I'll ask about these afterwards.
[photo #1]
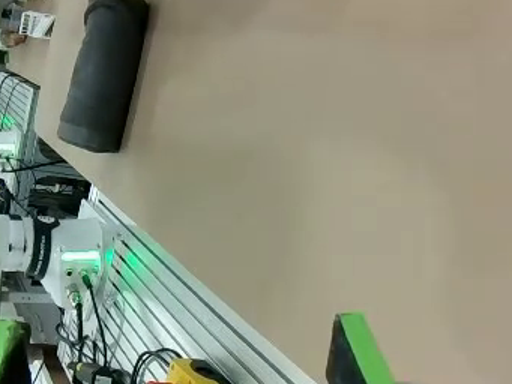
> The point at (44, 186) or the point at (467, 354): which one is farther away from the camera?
the point at (44, 186)
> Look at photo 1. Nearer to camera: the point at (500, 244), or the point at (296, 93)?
the point at (500, 244)
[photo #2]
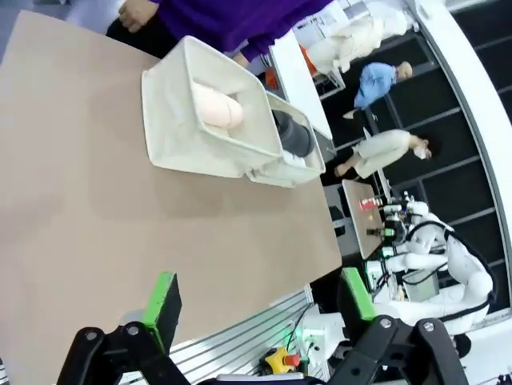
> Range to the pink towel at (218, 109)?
62.8 centimeters
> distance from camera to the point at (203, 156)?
54.4 centimeters
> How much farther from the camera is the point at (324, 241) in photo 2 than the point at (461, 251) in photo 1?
77.4 centimeters
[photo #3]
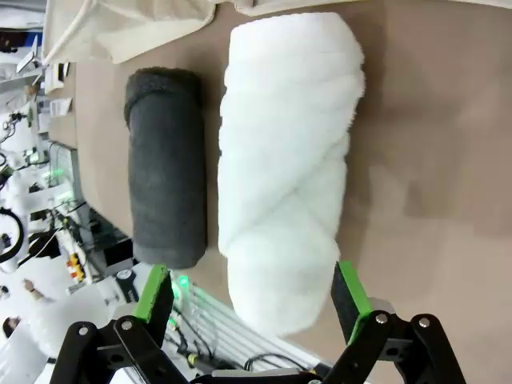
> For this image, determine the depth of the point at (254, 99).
15.2 centimeters
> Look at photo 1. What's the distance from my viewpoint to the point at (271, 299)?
41.6 centimeters
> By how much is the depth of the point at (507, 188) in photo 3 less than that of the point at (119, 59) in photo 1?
51.9 centimeters
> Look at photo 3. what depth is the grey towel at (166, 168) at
26.6 centimeters
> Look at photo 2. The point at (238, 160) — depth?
61.3 centimeters
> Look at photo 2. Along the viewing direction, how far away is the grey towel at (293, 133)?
76.7 centimeters
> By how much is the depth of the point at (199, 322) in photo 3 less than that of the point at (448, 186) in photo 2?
304.4 centimeters
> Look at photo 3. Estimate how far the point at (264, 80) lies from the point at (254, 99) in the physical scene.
1.2 centimeters
